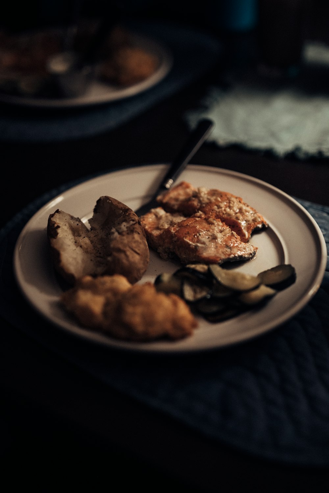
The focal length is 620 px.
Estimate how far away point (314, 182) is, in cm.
66.4
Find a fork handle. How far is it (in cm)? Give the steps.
Location: (187, 152)
Opposite edges: (159, 191), (209, 120)
Size in the image = √((209 − 159)² + (191 − 120)²) = 87 px
Actual size ≈ 9.3 cm
Distance from the camera = focal length × actual size ÷ size in the image = 620 × 9.3 ÷ 87 = 66.3 cm
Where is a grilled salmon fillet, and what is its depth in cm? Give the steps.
Location: (193, 237)
Opposite edges: (141, 224), (255, 252)
Size in the image = √((255 − 141)² + (252 − 224)²) = 117 px
Actual size ≈ 10.1 cm
Distance from the camera = focal length × actual size ÷ size in the image = 620 × 10.1 ÷ 117 = 53.5 cm
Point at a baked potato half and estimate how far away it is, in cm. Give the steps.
Location: (99, 243)
Opposite edges: (49, 242), (147, 245)
Size in the image = √((147 − 49)² + (245 − 242)²) = 98 px
Actual size ≈ 8.3 cm
Distance from the camera = focal length × actual size ÷ size in the image = 620 × 8.3 ÷ 98 = 52.5 cm
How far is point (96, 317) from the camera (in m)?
0.46
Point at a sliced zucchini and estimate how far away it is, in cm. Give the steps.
Location: (234, 278)
Opposite edges: (209, 270), (258, 285)
Size in the image = √((258 − 209)² + (285 − 270)²) = 51 px
Actual size ≈ 4.0 cm
Distance from the camera = focal length × actual size ÷ size in the image = 620 × 4.0 ÷ 51 = 48.6 cm
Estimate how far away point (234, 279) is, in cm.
48.5
